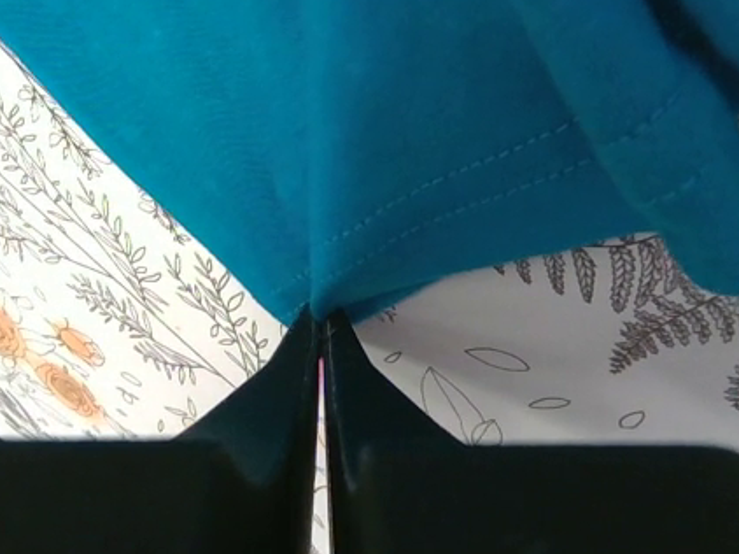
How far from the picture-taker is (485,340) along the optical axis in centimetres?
13.5

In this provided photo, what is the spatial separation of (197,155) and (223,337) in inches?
2.24

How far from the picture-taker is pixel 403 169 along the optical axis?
0.116m

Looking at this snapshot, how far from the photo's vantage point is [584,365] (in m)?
0.128

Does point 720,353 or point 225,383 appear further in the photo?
point 225,383

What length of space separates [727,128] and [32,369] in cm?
24.7

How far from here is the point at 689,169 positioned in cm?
9.0

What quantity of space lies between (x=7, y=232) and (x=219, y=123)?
0.104 m

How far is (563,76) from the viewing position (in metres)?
0.093

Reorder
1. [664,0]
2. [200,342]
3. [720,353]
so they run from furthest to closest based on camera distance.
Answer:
[200,342] → [720,353] → [664,0]

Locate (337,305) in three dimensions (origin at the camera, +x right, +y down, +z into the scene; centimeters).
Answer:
(-0.7, 0.6, 14.1)

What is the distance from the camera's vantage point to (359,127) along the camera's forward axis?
0.115m

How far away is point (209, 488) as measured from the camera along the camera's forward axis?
0.122 ft

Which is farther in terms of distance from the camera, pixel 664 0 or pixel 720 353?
pixel 720 353

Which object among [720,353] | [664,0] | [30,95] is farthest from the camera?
[30,95]

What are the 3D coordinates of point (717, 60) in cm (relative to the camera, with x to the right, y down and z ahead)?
(4.3, -2.7, 8.5)

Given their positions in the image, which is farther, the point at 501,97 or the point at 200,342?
the point at 200,342

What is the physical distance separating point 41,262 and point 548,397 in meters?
0.149

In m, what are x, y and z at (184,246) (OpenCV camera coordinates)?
(-0.044, -0.007, 0.161)

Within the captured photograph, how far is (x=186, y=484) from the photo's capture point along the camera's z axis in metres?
0.034

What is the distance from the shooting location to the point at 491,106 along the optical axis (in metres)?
0.103

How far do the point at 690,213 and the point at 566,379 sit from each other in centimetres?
4.8
